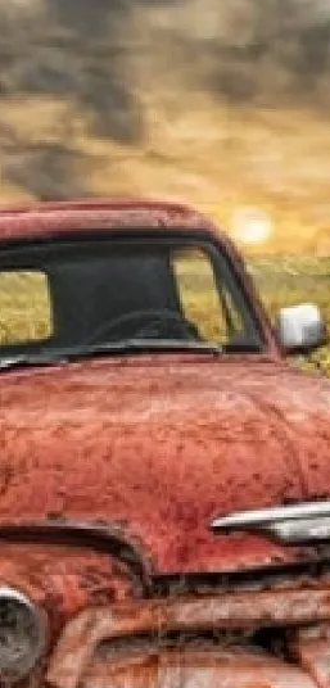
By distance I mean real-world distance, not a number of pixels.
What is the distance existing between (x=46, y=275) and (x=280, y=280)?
22.0 metres

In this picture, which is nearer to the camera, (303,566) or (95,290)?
(303,566)

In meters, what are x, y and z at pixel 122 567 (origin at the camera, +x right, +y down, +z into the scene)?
(-0.09, 0.45, 4.73)

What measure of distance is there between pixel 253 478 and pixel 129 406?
0.43m

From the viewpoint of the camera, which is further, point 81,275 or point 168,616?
point 81,275

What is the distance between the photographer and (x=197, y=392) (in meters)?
5.37

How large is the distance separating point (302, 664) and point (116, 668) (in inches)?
15.3

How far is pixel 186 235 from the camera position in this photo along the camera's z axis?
660 cm

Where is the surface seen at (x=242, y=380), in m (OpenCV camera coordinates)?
(0.18, 0.09, 5.60)

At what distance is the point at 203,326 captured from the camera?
22.3 feet

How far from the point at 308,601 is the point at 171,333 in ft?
5.32

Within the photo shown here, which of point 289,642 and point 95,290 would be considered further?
point 95,290

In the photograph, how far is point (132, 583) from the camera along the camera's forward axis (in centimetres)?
471

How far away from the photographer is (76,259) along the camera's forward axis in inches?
255

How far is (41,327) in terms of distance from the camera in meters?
20.1

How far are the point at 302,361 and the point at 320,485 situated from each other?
2.78 metres

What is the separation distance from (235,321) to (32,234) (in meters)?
0.61

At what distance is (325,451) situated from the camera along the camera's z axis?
201 inches

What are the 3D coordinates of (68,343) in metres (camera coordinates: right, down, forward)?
(-0.25, 0.00, 6.08)

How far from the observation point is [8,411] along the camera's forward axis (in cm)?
531

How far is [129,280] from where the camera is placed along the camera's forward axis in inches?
255
